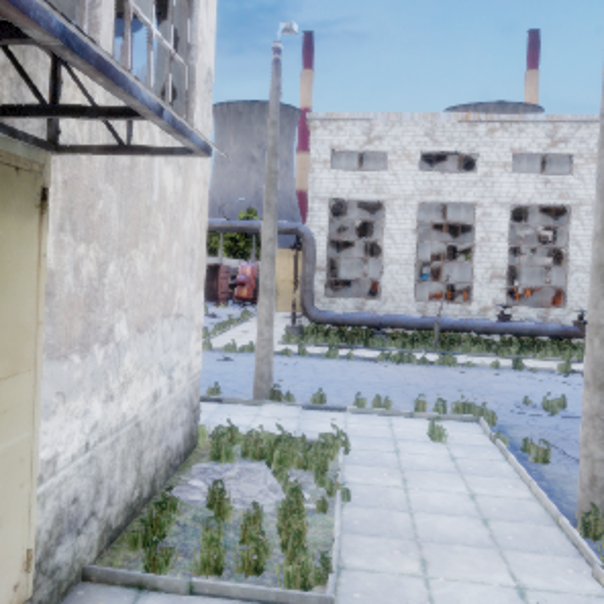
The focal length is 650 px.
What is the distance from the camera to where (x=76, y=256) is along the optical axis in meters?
6.37

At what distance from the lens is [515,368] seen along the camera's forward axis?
23.9 m

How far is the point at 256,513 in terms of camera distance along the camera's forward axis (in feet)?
27.6

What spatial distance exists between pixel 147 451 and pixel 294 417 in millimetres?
6162

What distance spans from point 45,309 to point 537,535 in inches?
279

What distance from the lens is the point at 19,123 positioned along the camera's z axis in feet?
16.7

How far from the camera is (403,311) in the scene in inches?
1340

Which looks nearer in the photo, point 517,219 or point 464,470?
point 464,470

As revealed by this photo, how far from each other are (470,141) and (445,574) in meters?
28.6

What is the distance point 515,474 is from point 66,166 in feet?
30.6

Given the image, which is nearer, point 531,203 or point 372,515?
point 372,515

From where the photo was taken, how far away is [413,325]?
29613 millimetres

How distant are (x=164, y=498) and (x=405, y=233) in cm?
2655

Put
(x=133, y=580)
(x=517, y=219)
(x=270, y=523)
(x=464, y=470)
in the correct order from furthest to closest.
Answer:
(x=517, y=219)
(x=464, y=470)
(x=270, y=523)
(x=133, y=580)

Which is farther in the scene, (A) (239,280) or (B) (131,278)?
(A) (239,280)

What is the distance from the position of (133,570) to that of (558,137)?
3145 centimetres

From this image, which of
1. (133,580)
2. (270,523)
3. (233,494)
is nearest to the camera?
(133,580)

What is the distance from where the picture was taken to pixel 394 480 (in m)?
11.1

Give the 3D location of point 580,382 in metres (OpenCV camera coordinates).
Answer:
(8.97, 2.54, 22.19)

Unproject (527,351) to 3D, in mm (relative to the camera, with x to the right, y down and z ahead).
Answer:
(8998, 1925, 27286)

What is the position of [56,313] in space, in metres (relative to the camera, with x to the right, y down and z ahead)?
(-2.32, 0.10, 6.01)

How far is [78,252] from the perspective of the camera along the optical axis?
6416mm

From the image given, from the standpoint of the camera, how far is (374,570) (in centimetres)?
782
